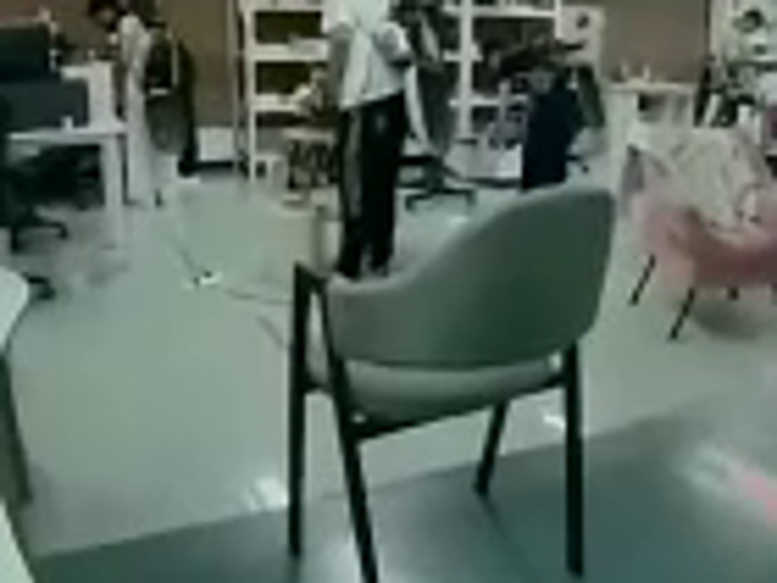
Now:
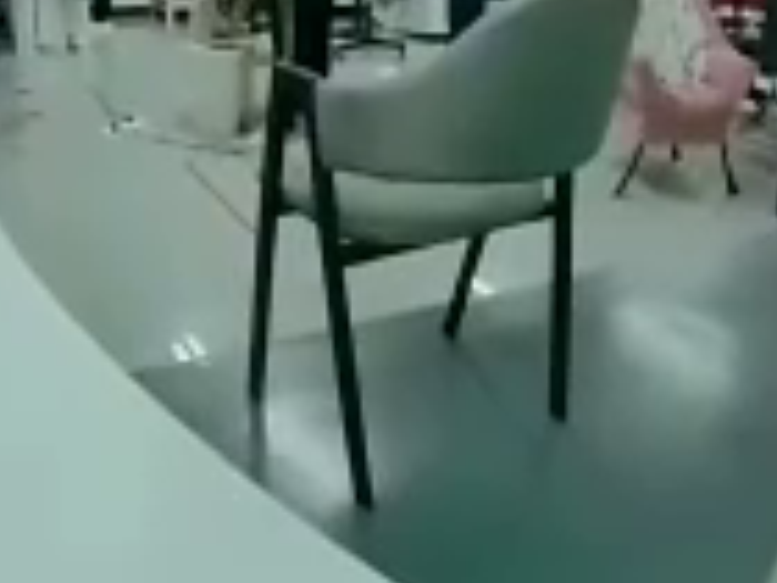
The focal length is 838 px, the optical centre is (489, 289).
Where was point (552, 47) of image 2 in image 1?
[529, 245]
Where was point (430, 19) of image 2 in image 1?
[503, 164]
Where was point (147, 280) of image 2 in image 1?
[214, 433]
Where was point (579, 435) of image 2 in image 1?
out of view
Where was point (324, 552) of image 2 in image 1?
out of view
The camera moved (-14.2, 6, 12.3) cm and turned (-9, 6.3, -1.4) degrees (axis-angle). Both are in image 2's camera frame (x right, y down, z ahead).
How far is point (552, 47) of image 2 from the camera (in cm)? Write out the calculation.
In image 1: (529, 245)
Lens distortion: small
Without the rotation = (529, 245) rotated by (9, -6.3, 1.4) degrees = (439, 110)
Shift in x = 439 - 552 = -113 px
Pixels from centre = 439 - 489 = -50 px
Depth = (focal length × move right - pixels from centre × move ahead) / shift = (838 × (-14.2) - (-50) × 12.3) / (-113) = (-11899.6 - (-615)) / (-113) = -11284.6 / (-113) = 99.9 cm
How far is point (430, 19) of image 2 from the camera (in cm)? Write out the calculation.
In image 1: (503, 164)
Lens distortion: too large to triangulate
Depth ≈ 533.8 cm
